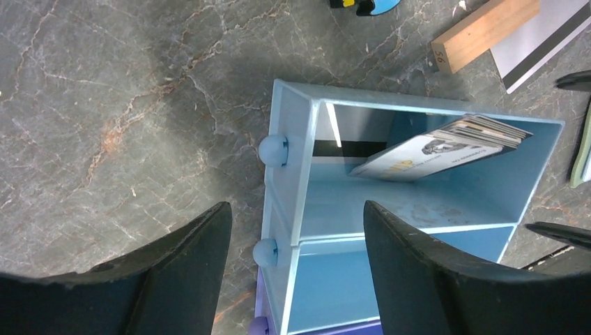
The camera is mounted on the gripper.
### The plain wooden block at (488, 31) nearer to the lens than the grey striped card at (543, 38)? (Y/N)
Y.

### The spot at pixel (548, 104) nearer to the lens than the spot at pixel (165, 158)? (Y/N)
N.

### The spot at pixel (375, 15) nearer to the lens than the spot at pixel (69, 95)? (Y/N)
N.

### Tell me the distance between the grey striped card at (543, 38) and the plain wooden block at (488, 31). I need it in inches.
Roughly 2.8 in.

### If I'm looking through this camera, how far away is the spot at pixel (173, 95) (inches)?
Roughly 7.1 in.

